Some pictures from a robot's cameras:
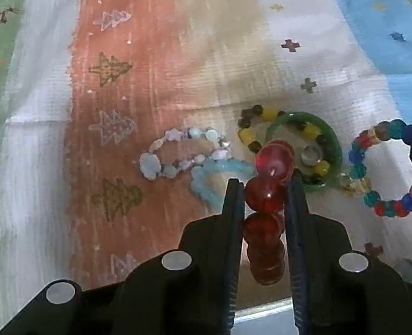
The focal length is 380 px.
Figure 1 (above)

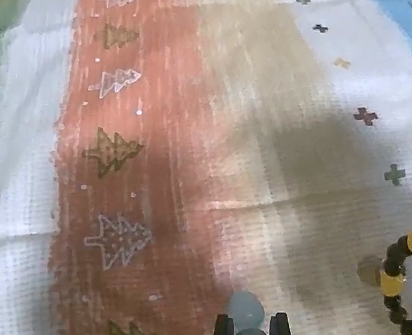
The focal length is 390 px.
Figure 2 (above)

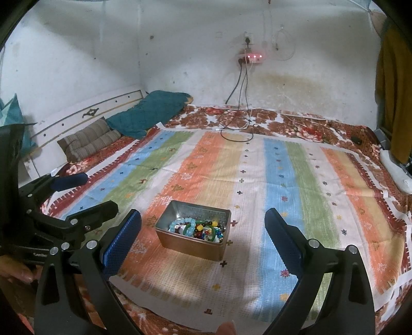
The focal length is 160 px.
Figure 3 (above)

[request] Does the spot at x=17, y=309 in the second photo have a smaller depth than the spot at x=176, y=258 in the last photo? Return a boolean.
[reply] True
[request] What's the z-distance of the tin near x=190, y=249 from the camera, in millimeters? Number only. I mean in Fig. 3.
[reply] 280
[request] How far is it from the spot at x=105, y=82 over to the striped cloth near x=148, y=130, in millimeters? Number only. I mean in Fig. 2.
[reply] 65
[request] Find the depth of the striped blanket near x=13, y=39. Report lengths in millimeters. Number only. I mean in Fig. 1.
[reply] 361
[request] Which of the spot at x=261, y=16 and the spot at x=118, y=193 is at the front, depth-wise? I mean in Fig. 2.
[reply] spot at x=118, y=193
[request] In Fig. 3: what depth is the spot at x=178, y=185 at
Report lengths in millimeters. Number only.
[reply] 489
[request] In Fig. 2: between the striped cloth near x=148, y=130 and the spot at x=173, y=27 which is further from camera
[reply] spot at x=173, y=27
